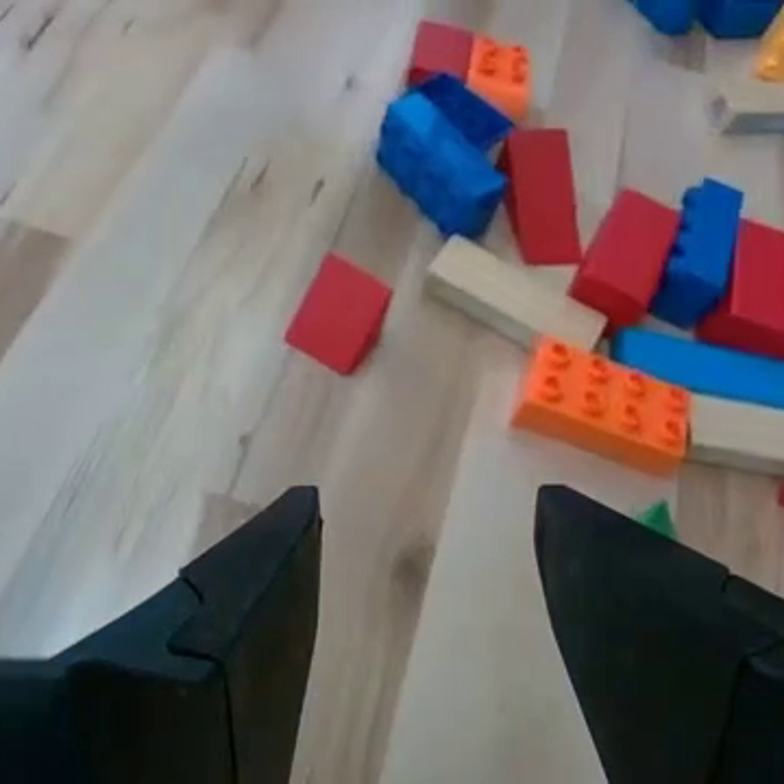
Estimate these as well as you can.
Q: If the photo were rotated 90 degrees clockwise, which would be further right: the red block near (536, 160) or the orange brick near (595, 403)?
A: the red block
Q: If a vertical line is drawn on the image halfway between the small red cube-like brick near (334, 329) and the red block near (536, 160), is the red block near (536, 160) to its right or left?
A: right
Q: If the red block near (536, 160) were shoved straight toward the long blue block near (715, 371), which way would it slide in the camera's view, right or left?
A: right
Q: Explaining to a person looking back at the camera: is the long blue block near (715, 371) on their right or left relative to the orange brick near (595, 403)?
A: left
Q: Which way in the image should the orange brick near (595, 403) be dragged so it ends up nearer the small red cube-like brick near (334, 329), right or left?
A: left
